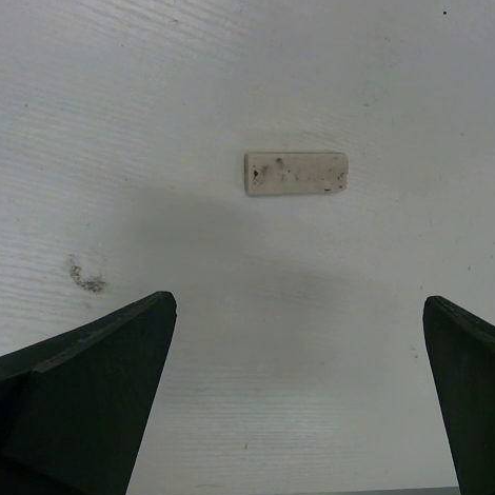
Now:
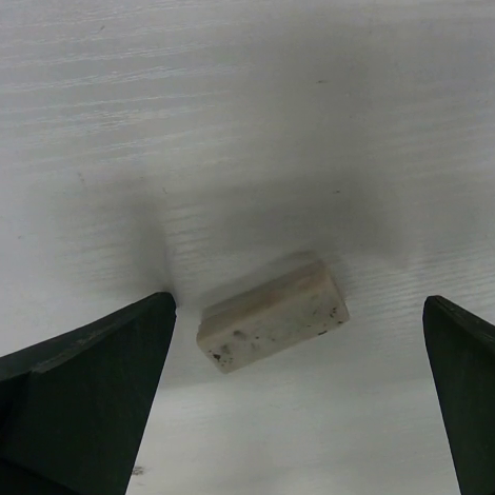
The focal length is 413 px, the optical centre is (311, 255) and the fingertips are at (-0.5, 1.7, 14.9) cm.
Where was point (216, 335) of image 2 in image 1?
[265, 155]
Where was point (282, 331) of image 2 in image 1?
[306, 174]
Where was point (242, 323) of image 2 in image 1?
[285, 154]
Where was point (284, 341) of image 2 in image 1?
[303, 184]
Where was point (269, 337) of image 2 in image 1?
[295, 175]
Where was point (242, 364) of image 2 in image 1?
[267, 192]
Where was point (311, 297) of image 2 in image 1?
[333, 157]
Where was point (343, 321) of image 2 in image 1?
[342, 187]
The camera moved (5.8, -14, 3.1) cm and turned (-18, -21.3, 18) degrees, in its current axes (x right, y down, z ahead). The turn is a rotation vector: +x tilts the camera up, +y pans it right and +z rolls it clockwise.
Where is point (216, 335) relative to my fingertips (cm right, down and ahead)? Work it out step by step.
Match in image 1: (265, 155)
Lens distortion: small
Corrected for the turn = (265, 155) rotated by (18, 21.3, -18) degrees = (367, -4)
Parallax in y = -4 − 335 = -339 px
Pixels from centre = -4 − 255 = -259 px
Depth = (focal length × move down − pixels from centre × move ahead) / parallax = (413 × (-14) − (-259) × 3.1) / (-339) = (-5782 − (-802.9)) / (-339) = -4979.1 / (-339) = 14.7 cm
Right of the camera = (x − centre x) × depth / focal length = (216 − 311) × 14.7 / 413 = -3.4 cm
Down from the camera = (y − centre y) × depth / focal length = (335 − 255) × 14.7 / 413 = 2.8 cm
From the fingertips = (right, down, depth) − fingertips = (-3.4, 2.8, 14.7) − (-0.5, 1.7, 14.9) = (-2.9, 1.1, -0.2) cm
Between the fingers? maybe
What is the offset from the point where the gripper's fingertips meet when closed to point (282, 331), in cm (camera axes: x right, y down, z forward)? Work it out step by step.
Match in image 1: (306, 174)
Lens distortion: small
Corrected for the turn = (306, 174) rotated by (18, 21.3, -18) degrees = (420, -4)
Parallax in y = -4 − 331 = -335 px
Pixels from centre = -4 − 255 = -259 px
Depth = (focal length × move down − pixels from centre × move ahead) / parallax = (413 × (-14) − (-259) × 3.1) / (-335) = (-5782 − (-802.9)) / (-335) = -4979.1 / (-335) = 14.9 cm
Right of the camera = (x − centre x) × depth / focal length = (282 − 311) × 14.9 / 413 = -1.0 cm
Down from the camera = (y − centre y) × depth / focal length = (331 − 255) × 14.9 / 413 = 2.7 cm
From the fingertips = (right, down, depth) − fingertips = (-1.0, 2.7, 14.9) − (-0.5, 1.7, 14.9) = (-0.5, 1.0, 0.0) cm
Between the fingers? yes
